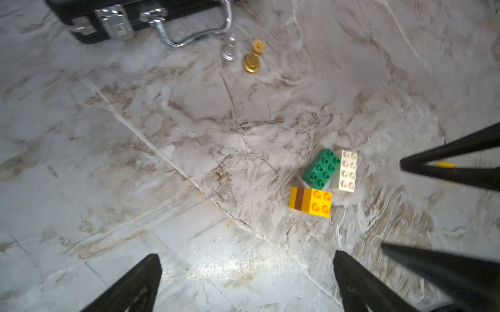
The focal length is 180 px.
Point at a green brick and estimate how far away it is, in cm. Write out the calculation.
Location: (325, 164)
Edges: (313, 162), (331, 177)
Span in the image = sqrt((331 - 313)^2 + (177 - 162)^2) = 23 px
Real span: about 3.6 cm
Distance from the camera = focal length * real span / span in the image = 180 * 3.6 / 23 = 28.2 cm
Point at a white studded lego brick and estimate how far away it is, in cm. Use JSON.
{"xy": [344, 176], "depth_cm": 29.2}
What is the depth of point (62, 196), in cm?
21.2
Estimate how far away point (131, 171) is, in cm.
23.3
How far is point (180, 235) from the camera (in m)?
0.242
